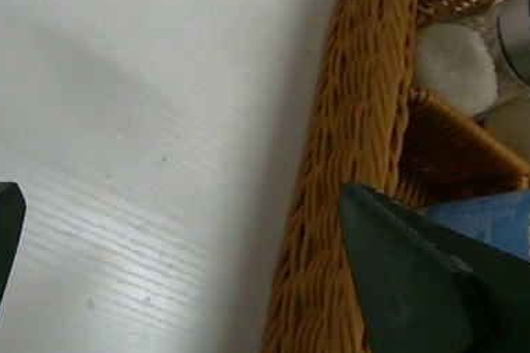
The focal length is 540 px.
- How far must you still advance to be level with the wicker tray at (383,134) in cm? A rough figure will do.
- The approach depth from the fingertips to the wicker tray is about 6 centimeters.
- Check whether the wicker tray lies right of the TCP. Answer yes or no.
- yes
